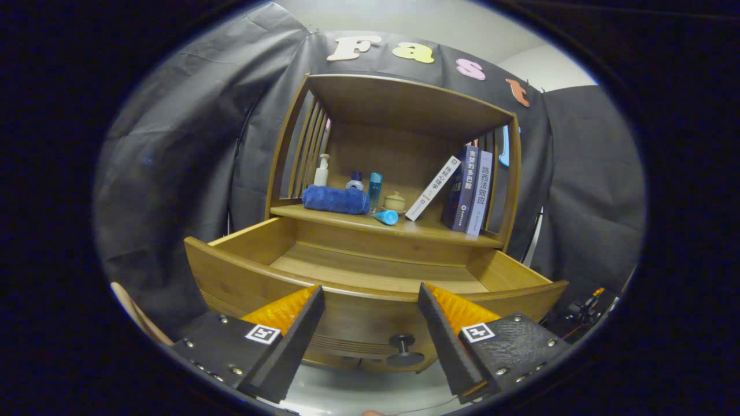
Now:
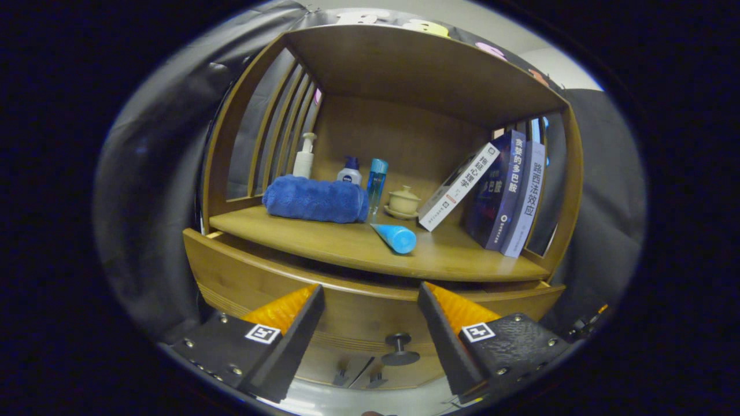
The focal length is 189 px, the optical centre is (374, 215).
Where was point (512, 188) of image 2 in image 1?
[468, 186]
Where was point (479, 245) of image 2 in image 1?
[448, 227]
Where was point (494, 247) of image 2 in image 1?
[459, 228]
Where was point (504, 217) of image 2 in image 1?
[463, 207]
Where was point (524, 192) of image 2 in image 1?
[476, 188]
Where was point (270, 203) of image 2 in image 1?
[309, 200]
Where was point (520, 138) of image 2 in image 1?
[473, 150]
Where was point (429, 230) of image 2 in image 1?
[412, 220]
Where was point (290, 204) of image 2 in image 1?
[321, 200]
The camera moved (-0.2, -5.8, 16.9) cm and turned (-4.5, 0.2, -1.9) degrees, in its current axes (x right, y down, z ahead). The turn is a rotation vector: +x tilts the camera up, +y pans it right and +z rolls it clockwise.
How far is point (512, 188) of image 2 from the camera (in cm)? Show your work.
In image 1: (468, 186)
Lens distortion: too large to triangulate
Depth ≈ 27.3 cm
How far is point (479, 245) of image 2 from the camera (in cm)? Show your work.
In image 1: (448, 227)
Lens distortion: too large to triangulate
Depth ≈ 32.5 cm
